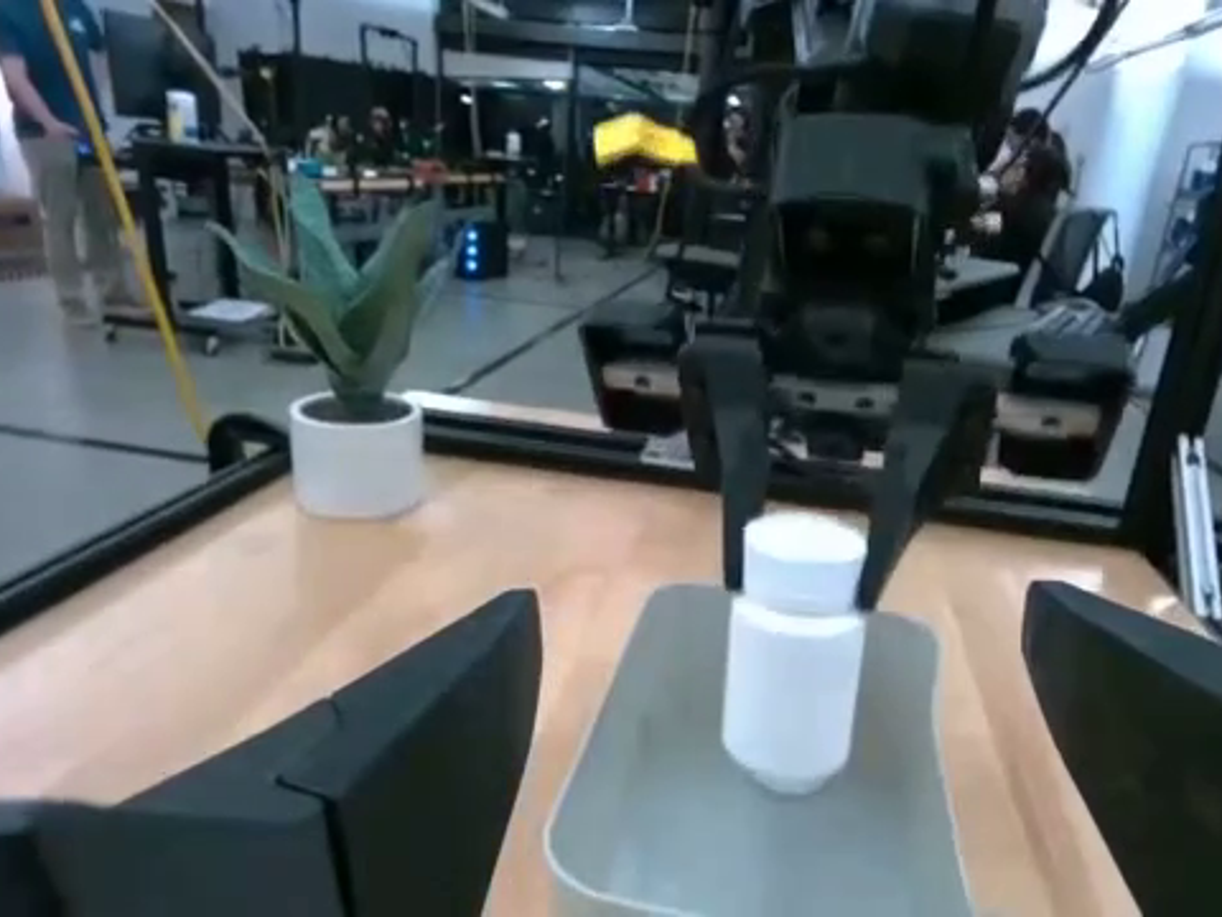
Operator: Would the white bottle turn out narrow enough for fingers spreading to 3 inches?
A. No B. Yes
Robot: B
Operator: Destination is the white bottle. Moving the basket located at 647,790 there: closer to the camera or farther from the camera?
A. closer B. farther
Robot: A
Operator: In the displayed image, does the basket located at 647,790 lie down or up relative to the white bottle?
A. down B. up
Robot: A
